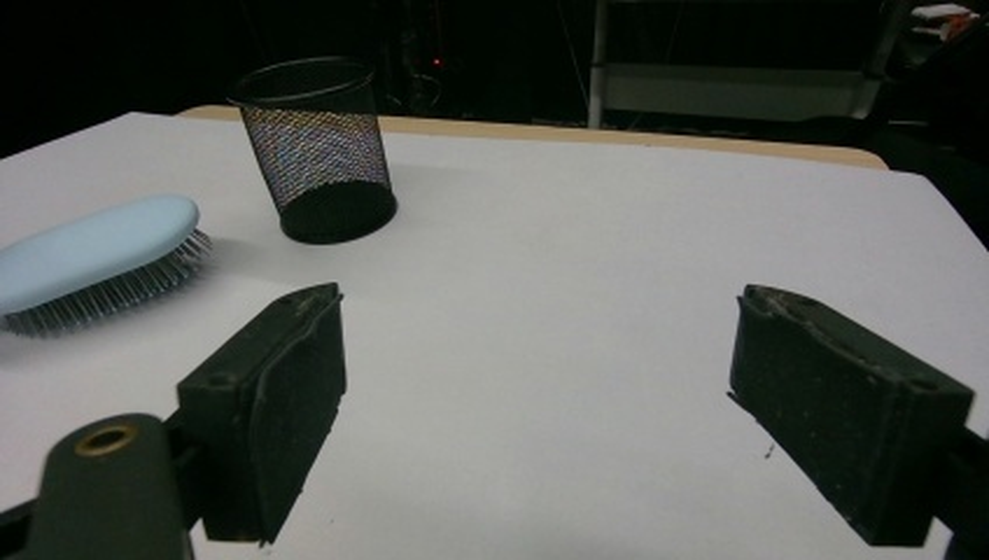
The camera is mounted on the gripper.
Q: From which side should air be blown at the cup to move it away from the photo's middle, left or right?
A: Right
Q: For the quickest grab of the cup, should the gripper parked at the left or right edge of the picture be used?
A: Left
